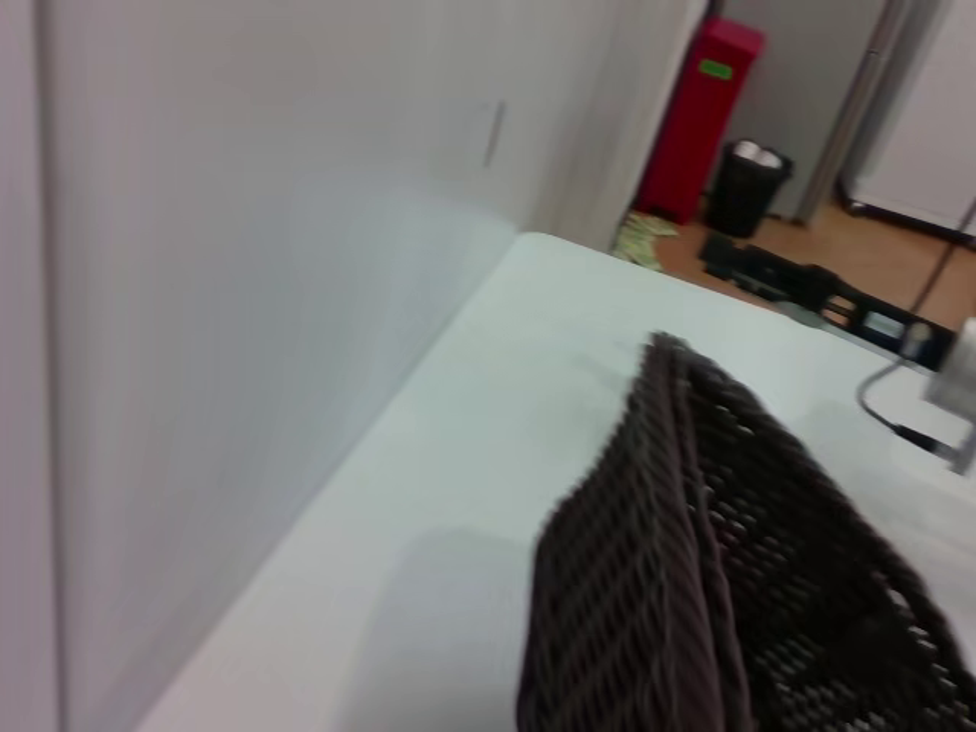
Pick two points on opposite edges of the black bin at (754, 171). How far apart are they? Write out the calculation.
Physical span ≈ 17.9 cm
Edge pixels: (717, 178), (770, 202)
Span in pixels = √((770 − 717)² + (202 − 178)²) = 58 px
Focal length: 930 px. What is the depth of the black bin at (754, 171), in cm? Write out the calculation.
Depth = focal length × physical span ÷ span in pixels = 930 × 17.9 ÷ 58 = 287.0 cm
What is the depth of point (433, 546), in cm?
46.1
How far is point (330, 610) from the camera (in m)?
0.41
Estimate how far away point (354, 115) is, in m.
0.33
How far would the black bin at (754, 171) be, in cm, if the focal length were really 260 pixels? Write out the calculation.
Depth = focal length × physical span ÷ span in pixels = 260 × 17.9 ÷ 58 = 80.2 cm
